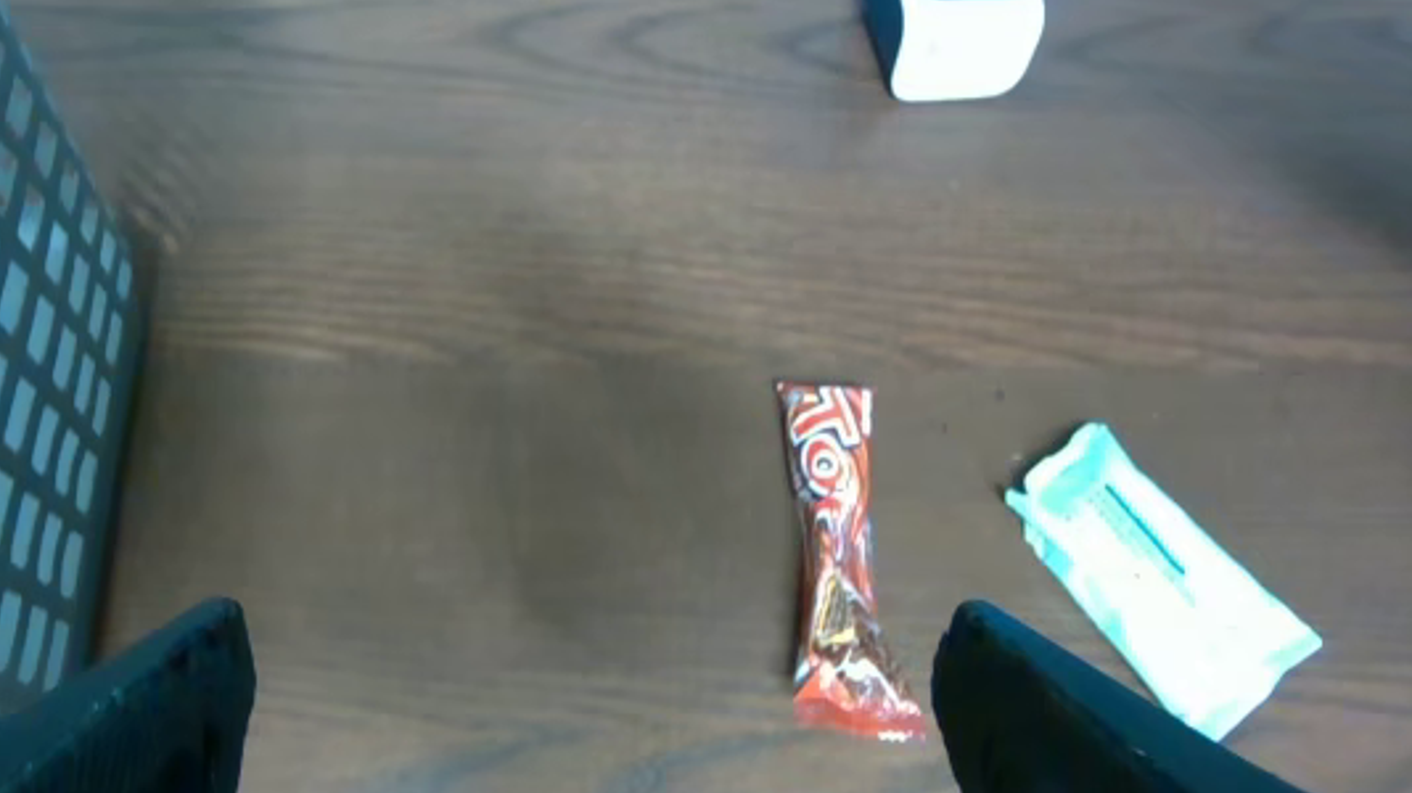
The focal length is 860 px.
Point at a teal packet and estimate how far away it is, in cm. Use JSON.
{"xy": [1207, 635], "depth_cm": 37.2}
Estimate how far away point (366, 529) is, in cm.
41.3
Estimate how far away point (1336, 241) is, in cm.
50.8
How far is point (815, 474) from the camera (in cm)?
40.3
